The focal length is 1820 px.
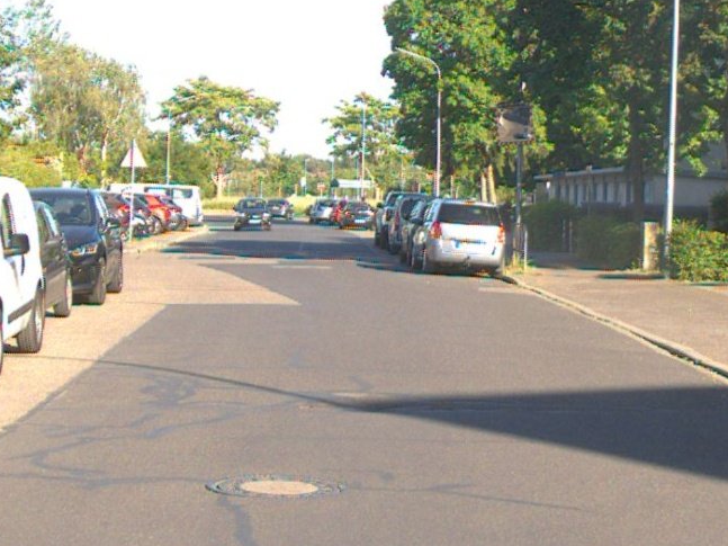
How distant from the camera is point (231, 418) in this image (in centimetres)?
1302

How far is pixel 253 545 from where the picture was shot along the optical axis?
8178 mm

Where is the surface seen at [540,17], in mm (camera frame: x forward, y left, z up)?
(39277, -3842, 5291)

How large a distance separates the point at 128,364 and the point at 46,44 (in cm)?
5074

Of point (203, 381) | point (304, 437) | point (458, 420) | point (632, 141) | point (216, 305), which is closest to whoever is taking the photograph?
point (304, 437)

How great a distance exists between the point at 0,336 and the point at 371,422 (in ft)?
15.1

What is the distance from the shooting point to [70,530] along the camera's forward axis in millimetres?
8524

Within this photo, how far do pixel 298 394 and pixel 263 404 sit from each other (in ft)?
2.62

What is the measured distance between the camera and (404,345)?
19.9 m

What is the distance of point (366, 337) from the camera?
2053cm

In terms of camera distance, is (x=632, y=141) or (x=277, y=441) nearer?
(x=277, y=441)

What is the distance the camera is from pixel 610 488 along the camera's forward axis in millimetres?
10155

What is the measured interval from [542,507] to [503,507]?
200 mm

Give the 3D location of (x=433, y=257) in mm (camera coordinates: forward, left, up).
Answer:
(38856, -1495, 331)

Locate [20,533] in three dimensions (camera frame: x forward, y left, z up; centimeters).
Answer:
(847, 158, -114)

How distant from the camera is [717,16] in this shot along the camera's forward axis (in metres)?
38.5

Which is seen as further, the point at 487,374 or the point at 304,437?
the point at 487,374

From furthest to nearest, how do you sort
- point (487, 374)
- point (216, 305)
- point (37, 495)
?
1. point (216, 305)
2. point (487, 374)
3. point (37, 495)

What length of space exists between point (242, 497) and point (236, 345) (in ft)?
32.7

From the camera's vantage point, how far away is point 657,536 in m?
8.66

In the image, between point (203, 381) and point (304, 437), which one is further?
point (203, 381)

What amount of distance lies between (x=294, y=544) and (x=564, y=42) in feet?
104

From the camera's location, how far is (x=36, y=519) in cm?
888
